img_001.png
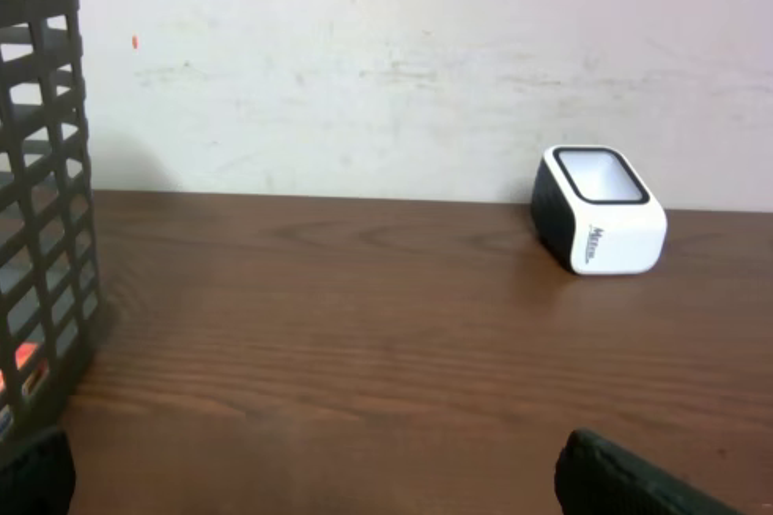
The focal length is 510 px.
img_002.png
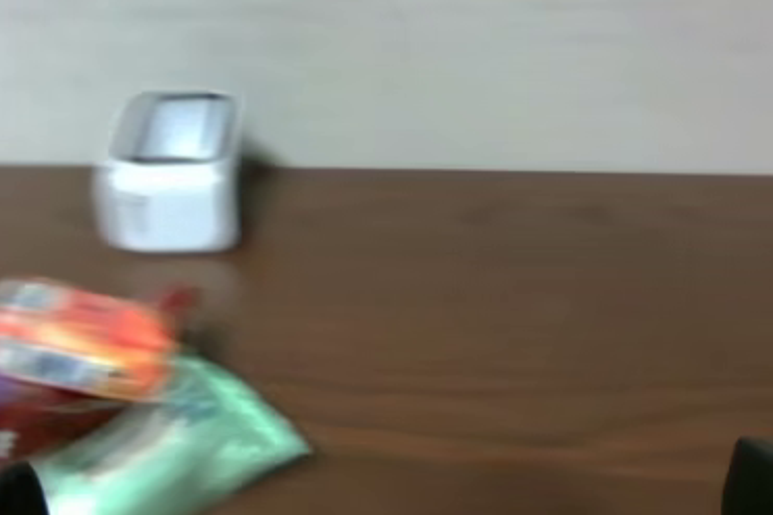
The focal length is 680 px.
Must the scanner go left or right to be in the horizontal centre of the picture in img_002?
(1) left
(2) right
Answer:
2
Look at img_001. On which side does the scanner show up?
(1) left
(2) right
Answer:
2
